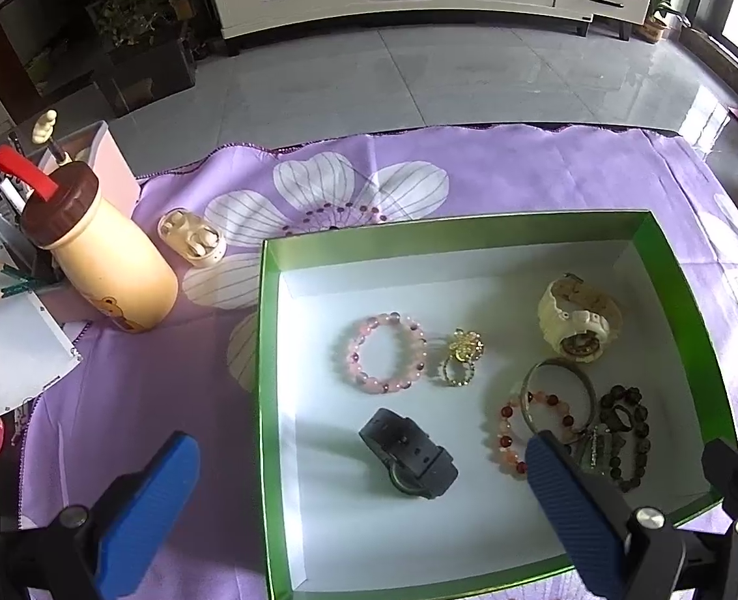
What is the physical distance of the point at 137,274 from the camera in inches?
10.22

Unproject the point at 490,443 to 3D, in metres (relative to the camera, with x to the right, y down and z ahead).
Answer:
(0.079, 0.092, 0.239)

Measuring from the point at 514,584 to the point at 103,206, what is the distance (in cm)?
32.0

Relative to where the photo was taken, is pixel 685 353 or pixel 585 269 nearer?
pixel 685 353

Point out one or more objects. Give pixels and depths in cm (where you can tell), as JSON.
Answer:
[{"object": "red bead bracelet", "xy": [509, 432]}, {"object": "green box", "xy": [269, 428], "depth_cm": 19.5}, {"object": "brown cap", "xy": [64, 205], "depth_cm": 18.5}, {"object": "white earbud case", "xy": [190, 236], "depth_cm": 31.9}, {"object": "dark bead bracelet", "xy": [625, 432]}, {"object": "pink bead bracelet", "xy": [385, 353]}]

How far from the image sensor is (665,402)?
231mm

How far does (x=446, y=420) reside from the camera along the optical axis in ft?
0.815

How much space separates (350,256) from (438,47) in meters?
1.485

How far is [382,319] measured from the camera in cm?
28.4

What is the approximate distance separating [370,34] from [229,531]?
1.744 metres

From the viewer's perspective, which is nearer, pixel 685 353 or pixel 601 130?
pixel 685 353

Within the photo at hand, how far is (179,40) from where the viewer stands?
44.01 inches

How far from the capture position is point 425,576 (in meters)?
0.201

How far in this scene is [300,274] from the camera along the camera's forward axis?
27.1 cm

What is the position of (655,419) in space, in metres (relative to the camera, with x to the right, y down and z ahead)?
(0.213, 0.085, 0.230)

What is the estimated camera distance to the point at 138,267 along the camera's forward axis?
26.0 cm

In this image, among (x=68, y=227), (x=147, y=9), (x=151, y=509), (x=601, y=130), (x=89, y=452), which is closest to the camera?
(x=151, y=509)

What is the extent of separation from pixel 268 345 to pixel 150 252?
139 mm
